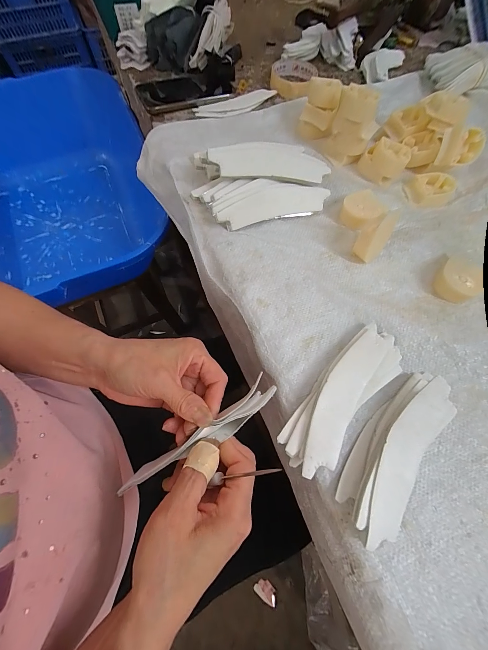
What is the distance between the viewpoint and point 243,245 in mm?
341

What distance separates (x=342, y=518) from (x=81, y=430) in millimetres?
244

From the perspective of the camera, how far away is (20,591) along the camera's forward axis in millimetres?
164

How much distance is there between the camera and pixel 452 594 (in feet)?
0.688

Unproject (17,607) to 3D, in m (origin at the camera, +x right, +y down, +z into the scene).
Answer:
(-0.138, 0.172, 0.160)

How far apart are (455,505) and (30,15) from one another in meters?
2.127

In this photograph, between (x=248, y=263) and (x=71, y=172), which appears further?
(x=71, y=172)

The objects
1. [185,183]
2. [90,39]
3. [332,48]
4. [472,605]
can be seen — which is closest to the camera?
[472,605]

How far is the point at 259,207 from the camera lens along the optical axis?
1.142 ft

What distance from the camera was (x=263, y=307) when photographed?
1.013ft

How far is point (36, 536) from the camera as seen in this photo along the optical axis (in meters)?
0.180

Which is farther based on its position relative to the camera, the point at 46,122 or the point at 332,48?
the point at 46,122

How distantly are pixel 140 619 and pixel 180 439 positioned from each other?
0.097m

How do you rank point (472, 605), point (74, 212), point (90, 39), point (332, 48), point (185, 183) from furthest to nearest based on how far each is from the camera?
1. point (90, 39)
2. point (74, 212)
3. point (332, 48)
4. point (185, 183)
5. point (472, 605)

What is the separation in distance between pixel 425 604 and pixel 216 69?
77.1cm

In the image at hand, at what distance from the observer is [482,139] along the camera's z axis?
0.377m

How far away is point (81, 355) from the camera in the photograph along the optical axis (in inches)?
8.59

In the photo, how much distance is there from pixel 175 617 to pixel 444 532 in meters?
0.226

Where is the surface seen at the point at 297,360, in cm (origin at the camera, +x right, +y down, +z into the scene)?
(5.8, 3.8, 28.4)

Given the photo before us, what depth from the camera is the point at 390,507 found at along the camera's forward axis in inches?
8.61

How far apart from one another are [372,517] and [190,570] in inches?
5.88

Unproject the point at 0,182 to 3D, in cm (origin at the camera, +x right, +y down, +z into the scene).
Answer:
(-63.2, -37.1, 68.3)

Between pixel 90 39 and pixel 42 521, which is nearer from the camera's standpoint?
pixel 42 521
